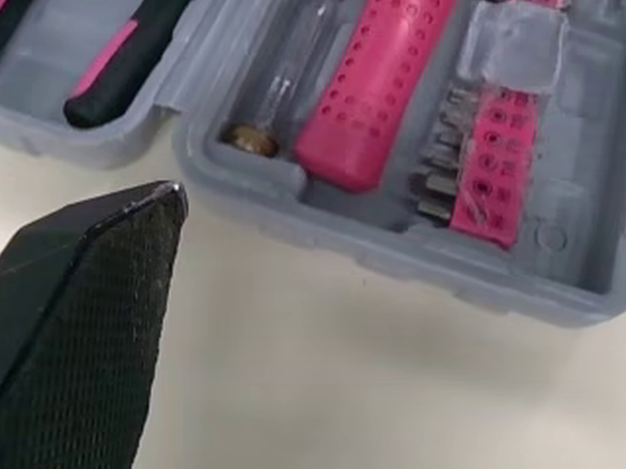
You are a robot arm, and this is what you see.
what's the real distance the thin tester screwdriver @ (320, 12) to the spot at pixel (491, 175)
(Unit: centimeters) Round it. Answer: 7cm
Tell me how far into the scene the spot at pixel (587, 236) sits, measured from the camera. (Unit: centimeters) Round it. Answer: 20cm
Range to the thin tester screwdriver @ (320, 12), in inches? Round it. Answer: 9in
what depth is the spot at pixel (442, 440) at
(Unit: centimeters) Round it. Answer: 18cm
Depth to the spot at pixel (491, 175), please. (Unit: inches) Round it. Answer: 8in
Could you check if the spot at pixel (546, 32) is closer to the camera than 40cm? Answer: yes
